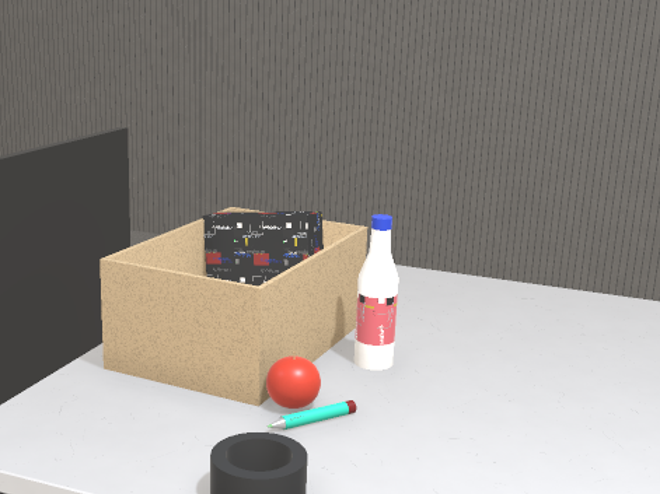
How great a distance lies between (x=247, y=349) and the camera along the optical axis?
1.257 m

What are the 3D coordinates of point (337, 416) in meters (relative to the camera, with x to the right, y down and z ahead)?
(0.009, 0.226, 1.244)

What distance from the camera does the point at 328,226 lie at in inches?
62.27

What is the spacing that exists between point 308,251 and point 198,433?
1.336ft

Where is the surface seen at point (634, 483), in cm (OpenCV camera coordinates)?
(36.1, 28.1, 111.9)

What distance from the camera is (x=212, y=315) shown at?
1.267m

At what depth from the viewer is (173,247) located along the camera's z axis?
4.870ft

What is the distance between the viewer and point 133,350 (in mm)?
1338

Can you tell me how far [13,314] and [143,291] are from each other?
596 mm

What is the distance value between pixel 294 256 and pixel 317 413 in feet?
1.134

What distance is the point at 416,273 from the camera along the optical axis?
6.217 feet

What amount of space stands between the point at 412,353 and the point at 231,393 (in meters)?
0.334

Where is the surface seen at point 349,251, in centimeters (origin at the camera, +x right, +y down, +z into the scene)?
(3.1, 0.7, 150.2)

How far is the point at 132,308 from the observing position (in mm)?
1320

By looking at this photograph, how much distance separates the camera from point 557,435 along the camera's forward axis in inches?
48.40

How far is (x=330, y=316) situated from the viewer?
146.6 cm
